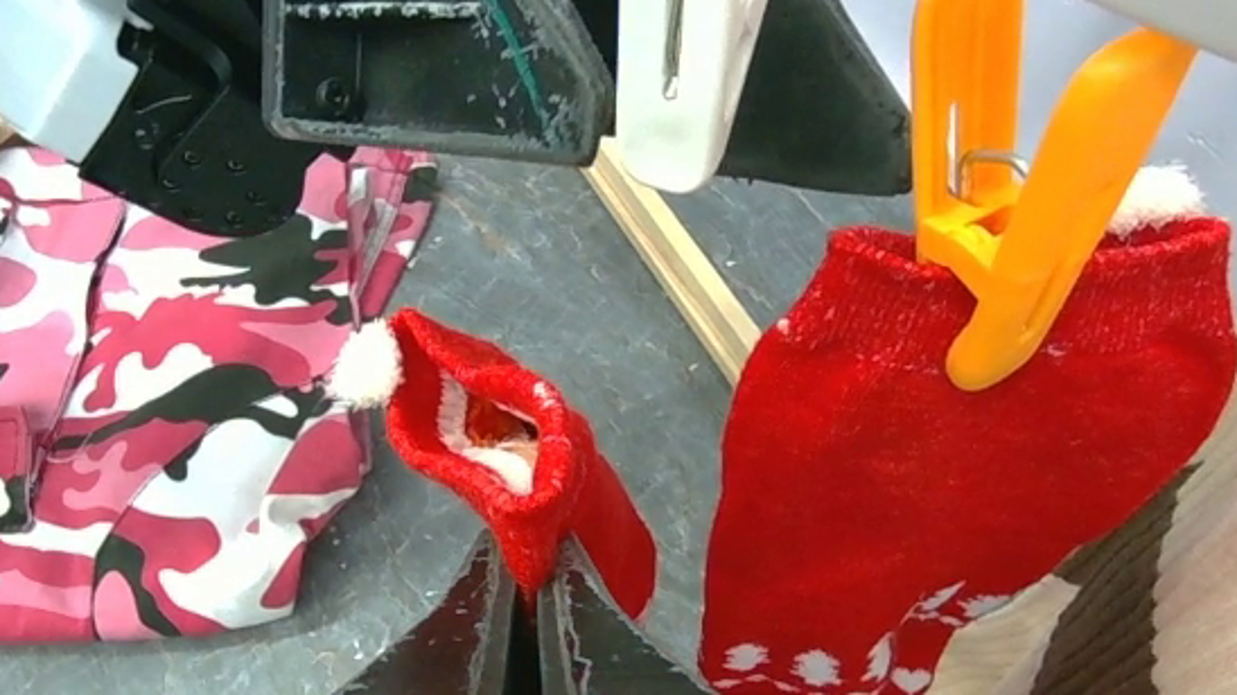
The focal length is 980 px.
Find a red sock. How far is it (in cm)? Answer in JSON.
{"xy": [919, 490], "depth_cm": 16.7}
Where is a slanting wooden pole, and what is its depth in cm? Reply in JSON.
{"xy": [714, 310], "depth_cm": 53.1}
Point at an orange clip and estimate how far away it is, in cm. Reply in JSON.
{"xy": [1012, 224], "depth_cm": 12.1}
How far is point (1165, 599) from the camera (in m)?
0.182
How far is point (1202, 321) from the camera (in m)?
0.141
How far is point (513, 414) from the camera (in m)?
0.142
